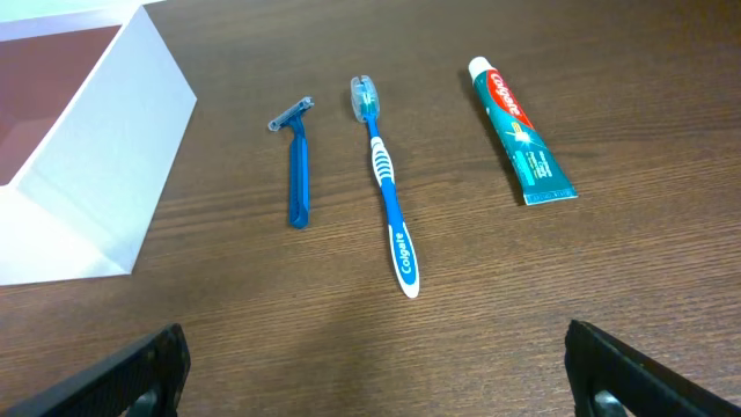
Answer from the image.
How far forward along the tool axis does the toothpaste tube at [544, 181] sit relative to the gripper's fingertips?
15.8 centimetres

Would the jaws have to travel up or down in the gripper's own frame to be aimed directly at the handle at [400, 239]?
down

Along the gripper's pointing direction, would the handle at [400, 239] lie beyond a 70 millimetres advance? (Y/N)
Y

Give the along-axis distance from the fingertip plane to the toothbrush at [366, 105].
23.9 centimetres

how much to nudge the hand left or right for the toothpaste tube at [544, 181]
right by 11.5 centimetres

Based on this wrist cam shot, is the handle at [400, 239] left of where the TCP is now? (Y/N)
N

